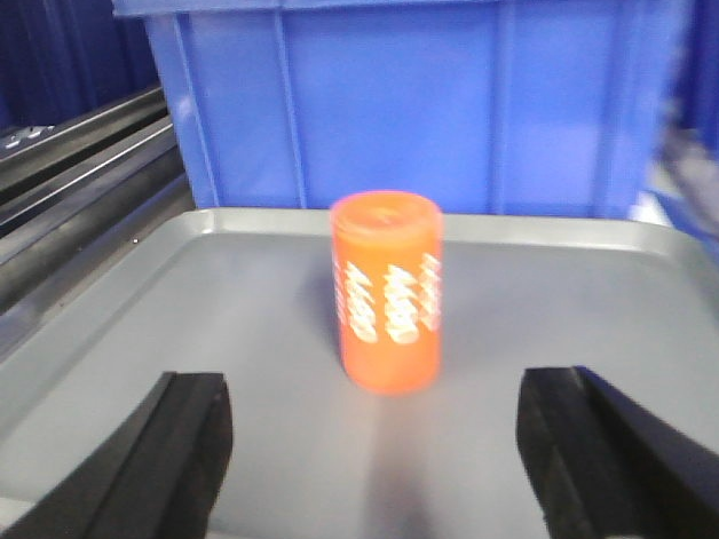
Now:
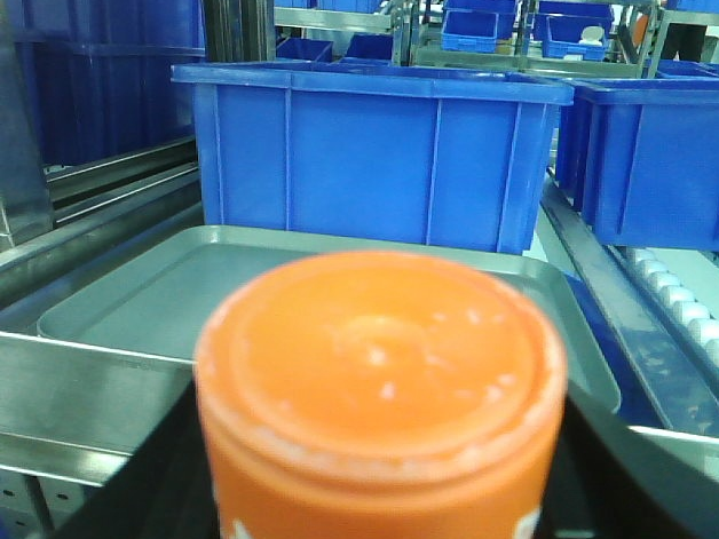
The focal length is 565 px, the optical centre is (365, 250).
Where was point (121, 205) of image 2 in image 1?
[90, 187]
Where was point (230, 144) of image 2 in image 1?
[210, 97]
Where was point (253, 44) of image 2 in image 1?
out of view
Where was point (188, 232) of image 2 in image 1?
[171, 224]
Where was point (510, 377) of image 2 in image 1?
moved
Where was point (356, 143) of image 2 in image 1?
[386, 78]
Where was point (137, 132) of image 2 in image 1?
[120, 76]
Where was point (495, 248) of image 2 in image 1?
[595, 212]
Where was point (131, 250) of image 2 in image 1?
[105, 248]
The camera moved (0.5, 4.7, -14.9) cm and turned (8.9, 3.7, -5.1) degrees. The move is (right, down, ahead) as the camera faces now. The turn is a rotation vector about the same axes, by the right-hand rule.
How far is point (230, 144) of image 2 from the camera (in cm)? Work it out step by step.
In image 1: (210, 97)
Lens distortion: small
Corrected for the turn = (210, 97) rotated by (-8.9, -3.7, 5.1) degrees = (186, 172)
Disparity in x = 186 - 230 = -44 px
Pixels from centre = 186 - 365 = -179 px
Depth = (focal length * move right - pixels from centre * move ahead) / disparity = (565 * 0.5 - (-179) * (-14.9)) / (-44) = (282.5 - 2667.1) / (-44) = -2384.6 / (-44) = 54.2 cm
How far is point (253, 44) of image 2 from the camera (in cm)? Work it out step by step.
In image 1: out of view, so can't triangulate
Estimated depth: about 93.6 cm
